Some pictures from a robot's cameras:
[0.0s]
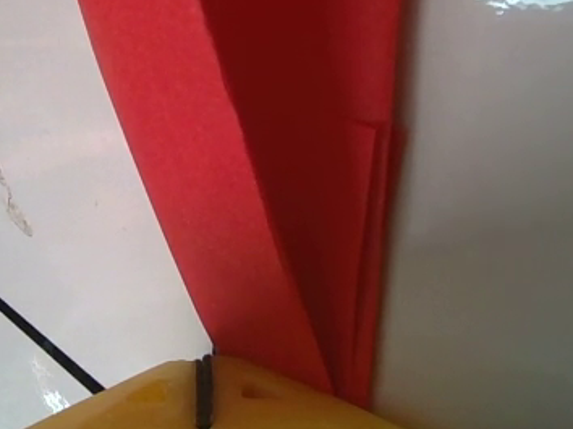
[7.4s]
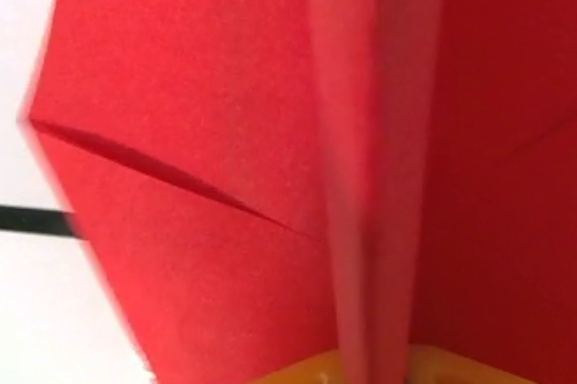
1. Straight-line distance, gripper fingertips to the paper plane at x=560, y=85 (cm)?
4.6 cm
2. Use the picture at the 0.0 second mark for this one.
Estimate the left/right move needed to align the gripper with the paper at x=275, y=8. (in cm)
right by 0.6 cm
